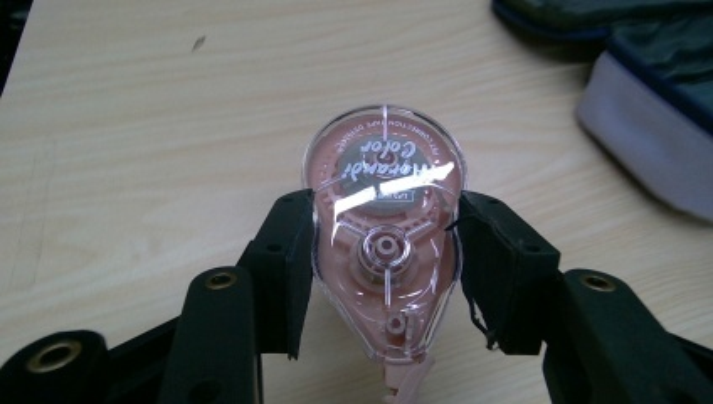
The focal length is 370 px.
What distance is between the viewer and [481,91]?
0.229 m

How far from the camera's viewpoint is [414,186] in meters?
0.104

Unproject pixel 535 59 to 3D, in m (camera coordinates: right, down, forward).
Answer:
(0.123, -0.098, 0.250)

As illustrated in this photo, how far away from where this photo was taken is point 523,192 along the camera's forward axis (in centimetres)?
18.9

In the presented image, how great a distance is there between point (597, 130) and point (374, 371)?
17.5 cm

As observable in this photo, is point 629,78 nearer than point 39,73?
Yes

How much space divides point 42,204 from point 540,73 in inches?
11.59

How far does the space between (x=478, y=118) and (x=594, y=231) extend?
8.7 centimetres

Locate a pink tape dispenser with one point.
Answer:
(384, 236)

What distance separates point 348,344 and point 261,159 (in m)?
0.104

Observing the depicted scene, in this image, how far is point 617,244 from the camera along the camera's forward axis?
0.174 metres

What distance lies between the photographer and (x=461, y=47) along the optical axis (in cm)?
25.4

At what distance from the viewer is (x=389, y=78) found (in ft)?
0.762

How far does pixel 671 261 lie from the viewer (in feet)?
0.560

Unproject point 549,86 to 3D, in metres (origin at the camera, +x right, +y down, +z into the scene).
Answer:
(0.124, -0.075, 0.235)

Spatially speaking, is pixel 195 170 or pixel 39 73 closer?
pixel 195 170

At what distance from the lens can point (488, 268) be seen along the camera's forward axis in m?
0.084

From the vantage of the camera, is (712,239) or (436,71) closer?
(712,239)
